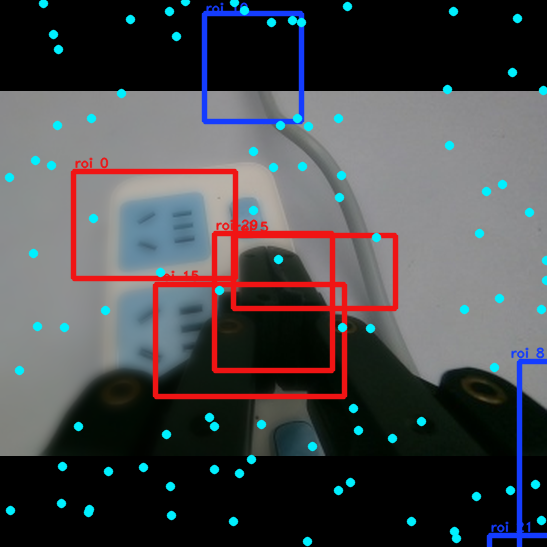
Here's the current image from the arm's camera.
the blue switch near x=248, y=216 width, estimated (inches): 0.4
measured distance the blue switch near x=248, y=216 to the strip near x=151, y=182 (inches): 1.8
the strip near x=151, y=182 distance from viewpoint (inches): 5.6
